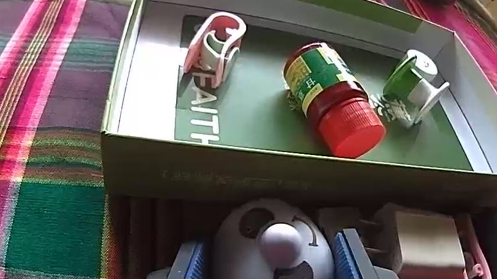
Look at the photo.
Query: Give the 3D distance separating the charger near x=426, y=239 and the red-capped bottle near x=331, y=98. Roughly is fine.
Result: roughly 78 mm
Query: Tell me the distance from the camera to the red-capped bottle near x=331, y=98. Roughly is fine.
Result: It's roughly 169 mm from the lens.
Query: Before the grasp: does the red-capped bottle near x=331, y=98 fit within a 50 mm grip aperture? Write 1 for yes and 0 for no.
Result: 1
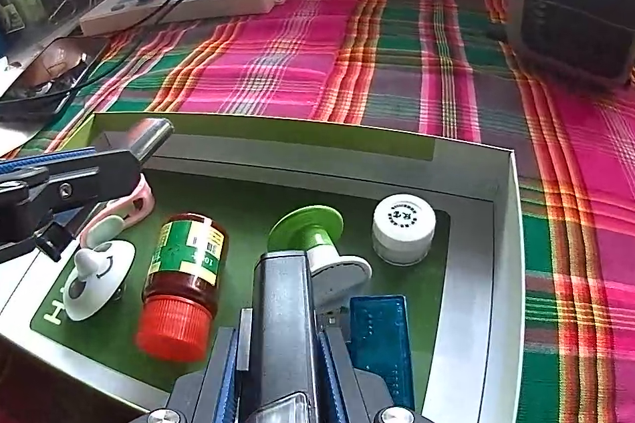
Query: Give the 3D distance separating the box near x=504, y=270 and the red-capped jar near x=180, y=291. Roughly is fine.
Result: roughly 129 mm
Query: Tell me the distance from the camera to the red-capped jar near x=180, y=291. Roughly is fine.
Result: It's roughly 151 mm from the lens.
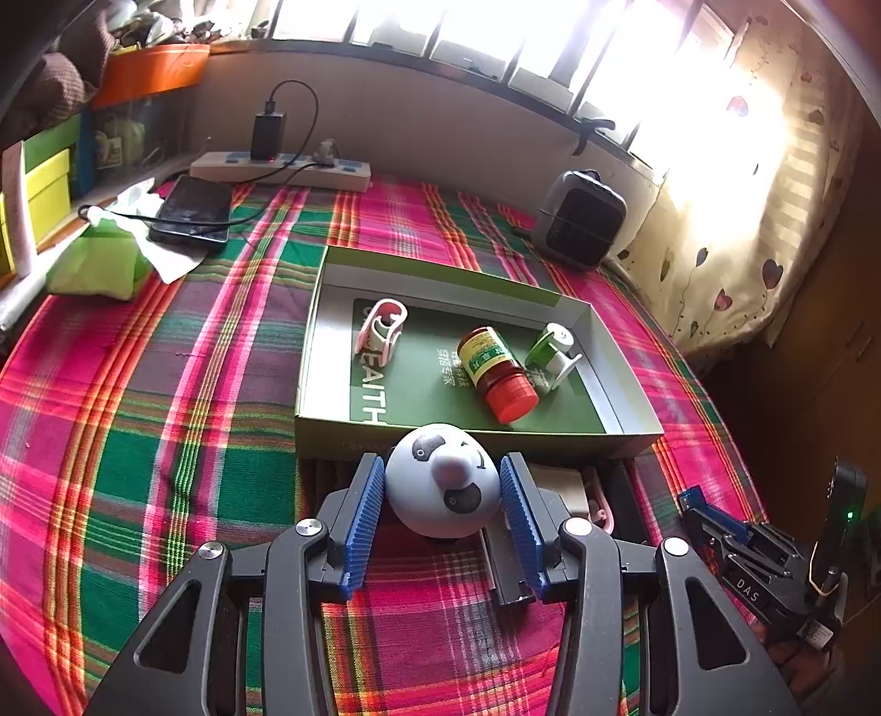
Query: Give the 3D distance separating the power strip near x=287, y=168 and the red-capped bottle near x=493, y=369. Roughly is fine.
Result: roughly 377 mm
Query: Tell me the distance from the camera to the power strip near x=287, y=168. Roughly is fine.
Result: It's roughly 346 mm from the lens.
